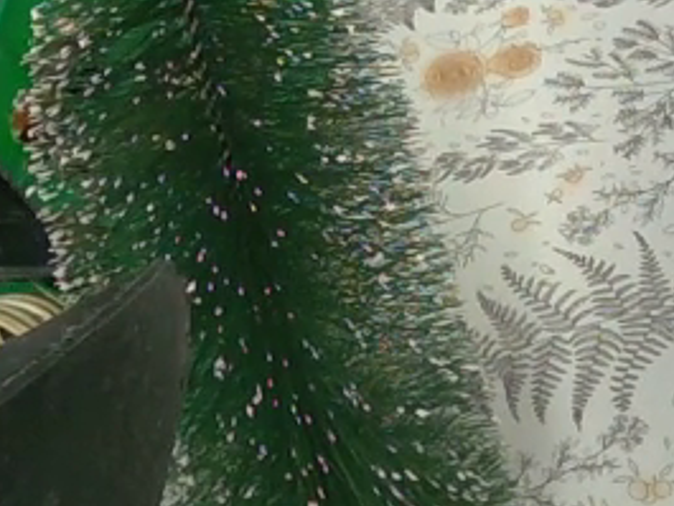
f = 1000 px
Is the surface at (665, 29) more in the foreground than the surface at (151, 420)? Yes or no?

no

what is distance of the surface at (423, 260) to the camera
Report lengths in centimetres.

27.6 centimetres

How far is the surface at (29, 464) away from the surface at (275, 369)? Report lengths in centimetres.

16.5 centimetres

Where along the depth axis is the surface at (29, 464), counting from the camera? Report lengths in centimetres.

9.9 centimetres

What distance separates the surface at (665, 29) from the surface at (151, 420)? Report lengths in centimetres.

51.9 centimetres

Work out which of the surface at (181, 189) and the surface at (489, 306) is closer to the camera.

the surface at (181, 189)

